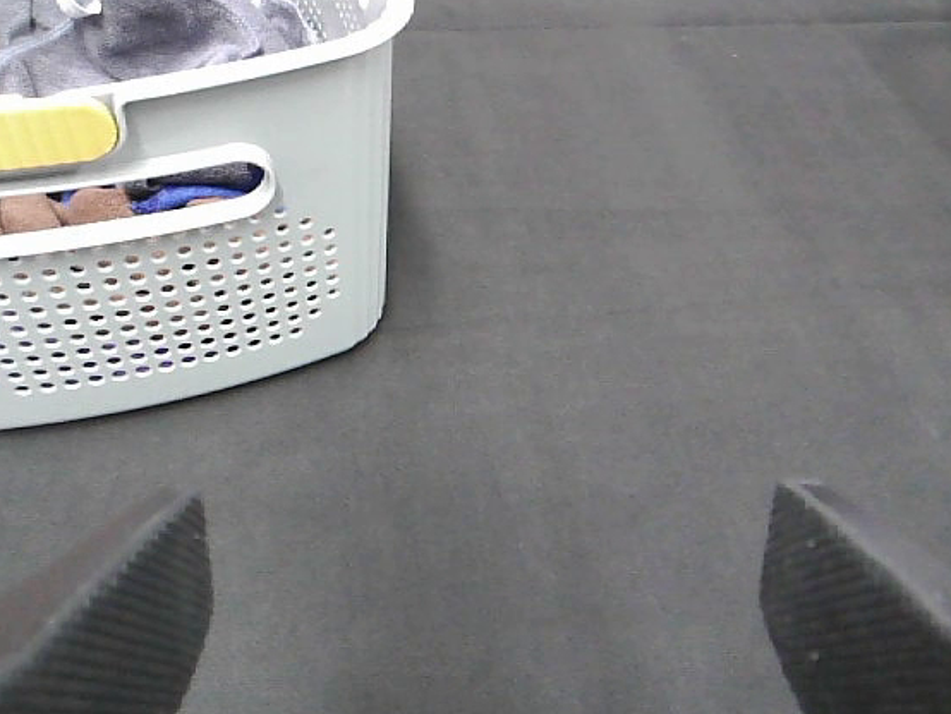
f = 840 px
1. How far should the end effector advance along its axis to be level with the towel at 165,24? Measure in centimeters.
roughly 40.2 cm
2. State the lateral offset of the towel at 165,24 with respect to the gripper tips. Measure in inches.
left: 6.8 in
